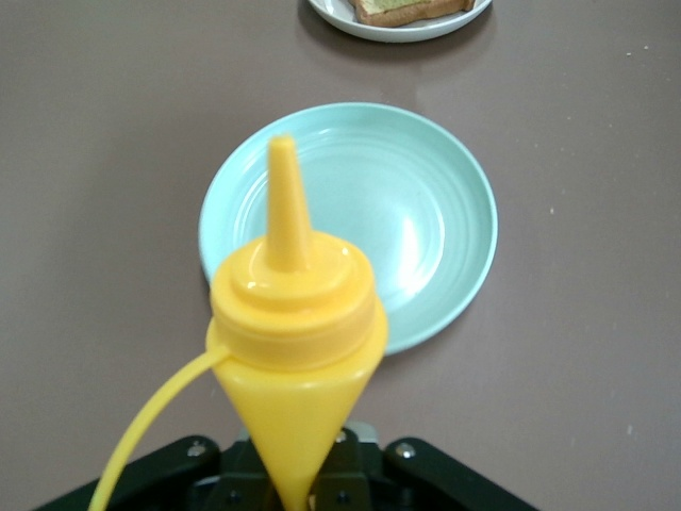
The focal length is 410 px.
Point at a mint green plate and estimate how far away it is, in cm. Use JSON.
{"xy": [396, 186], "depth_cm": 30.4}
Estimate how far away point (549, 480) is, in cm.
22.3
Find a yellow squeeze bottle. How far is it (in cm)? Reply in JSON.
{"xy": [299, 319], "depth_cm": 9.4}
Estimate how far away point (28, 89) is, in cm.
38.7
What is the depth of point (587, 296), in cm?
26.9
